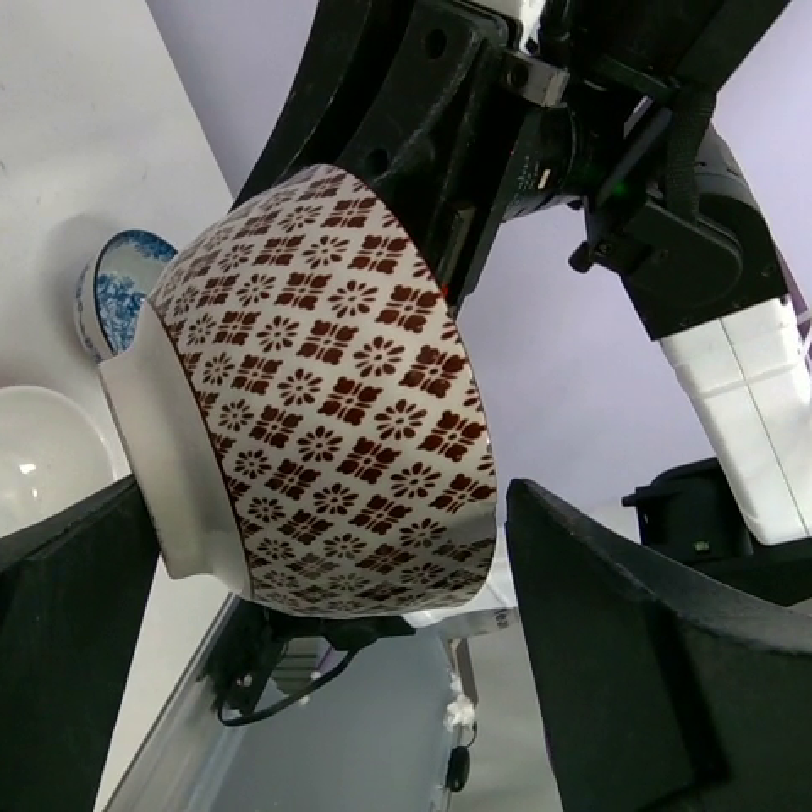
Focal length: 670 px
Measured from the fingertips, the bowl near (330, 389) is 0.038m away.
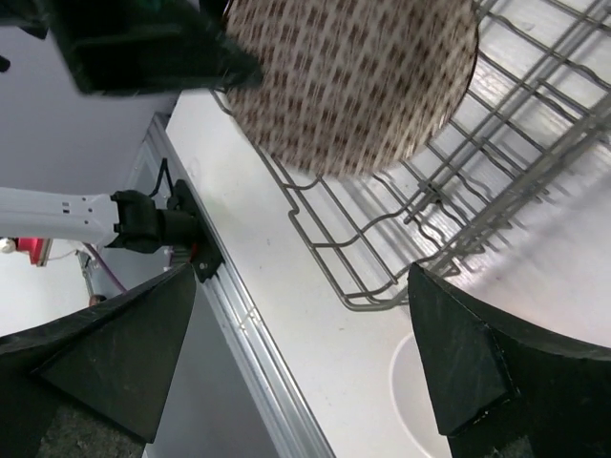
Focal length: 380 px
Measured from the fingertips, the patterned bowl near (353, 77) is 0.112m away.
